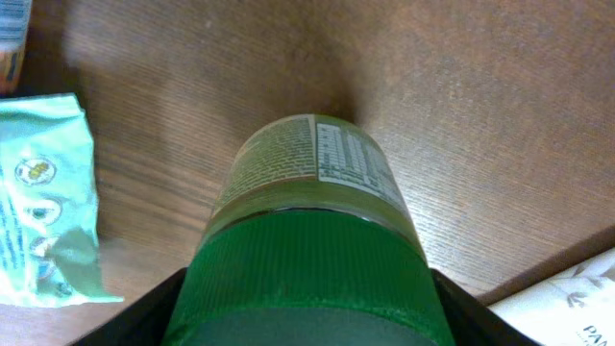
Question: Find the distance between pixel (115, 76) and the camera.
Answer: 0.142 metres

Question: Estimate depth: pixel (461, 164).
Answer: 0.157 metres

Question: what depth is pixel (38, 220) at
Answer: 0.134 metres

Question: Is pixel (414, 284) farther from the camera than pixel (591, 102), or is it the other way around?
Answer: pixel (591, 102)

